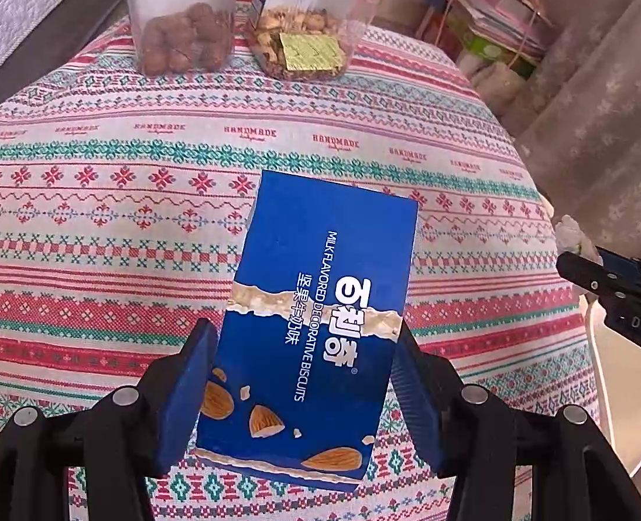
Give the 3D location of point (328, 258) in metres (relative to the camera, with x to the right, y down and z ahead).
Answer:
(0.002, -0.001, 0.112)

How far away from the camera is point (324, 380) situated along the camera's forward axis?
0.340 ft

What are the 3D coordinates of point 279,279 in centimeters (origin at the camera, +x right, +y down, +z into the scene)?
(-1.2, 0.6, 11.0)

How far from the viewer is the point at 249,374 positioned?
10.2cm

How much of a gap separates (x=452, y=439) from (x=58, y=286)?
0.698 ft

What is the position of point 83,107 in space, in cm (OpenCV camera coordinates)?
(-20.1, -12.7, 23.7)

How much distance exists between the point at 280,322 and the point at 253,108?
22.5cm

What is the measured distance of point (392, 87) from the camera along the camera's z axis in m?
0.36

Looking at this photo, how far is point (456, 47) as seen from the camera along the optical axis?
0.83 meters

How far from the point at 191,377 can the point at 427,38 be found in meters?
1.19

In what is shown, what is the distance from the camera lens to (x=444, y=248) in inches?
10.89

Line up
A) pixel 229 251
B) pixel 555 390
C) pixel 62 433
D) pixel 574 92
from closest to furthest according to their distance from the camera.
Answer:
1. pixel 62 433
2. pixel 229 251
3. pixel 555 390
4. pixel 574 92

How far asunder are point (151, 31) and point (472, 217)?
32.0 centimetres

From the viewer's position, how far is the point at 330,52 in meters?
0.31

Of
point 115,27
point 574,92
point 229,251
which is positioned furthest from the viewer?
point 574,92

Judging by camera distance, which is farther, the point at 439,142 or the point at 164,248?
the point at 439,142

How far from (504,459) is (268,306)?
78 mm

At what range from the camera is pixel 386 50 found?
0.39 meters

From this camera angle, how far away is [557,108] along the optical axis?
637 mm

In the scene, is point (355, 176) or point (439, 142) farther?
point (439, 142)

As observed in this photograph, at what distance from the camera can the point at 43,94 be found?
0.779 ft

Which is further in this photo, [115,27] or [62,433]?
[115,27]

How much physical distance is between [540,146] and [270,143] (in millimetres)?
737
